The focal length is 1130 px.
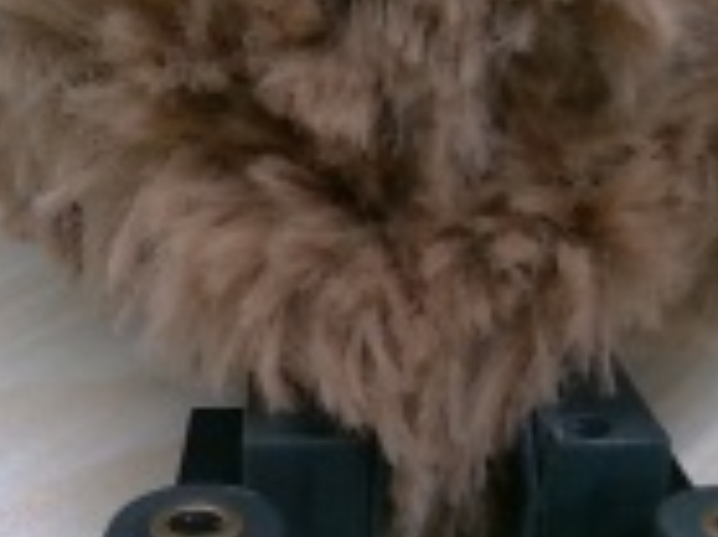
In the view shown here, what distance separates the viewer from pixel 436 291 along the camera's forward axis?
0.081m

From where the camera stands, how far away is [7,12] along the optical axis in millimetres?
81

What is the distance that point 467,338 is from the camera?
0.081 meters

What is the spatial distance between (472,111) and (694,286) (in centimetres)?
2.3

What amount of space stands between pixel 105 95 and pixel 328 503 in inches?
1.31

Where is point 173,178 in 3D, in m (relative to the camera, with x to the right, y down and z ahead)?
(-0.014, -0.007, 0.081)

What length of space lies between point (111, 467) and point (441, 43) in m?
0.080

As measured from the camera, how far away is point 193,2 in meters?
0.077

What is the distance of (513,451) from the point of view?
83 mm

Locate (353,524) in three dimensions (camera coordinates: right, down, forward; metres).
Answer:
(0.000, 0.018, 0.080)

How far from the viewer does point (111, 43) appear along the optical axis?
7.8 centimetres

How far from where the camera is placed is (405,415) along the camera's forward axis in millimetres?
82

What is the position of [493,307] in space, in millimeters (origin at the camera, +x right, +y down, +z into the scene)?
(10, 3, 82)

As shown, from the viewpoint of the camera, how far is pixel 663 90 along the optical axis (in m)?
0.080

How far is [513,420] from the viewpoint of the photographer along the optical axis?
0.273ft

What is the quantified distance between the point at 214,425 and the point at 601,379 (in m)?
0.032
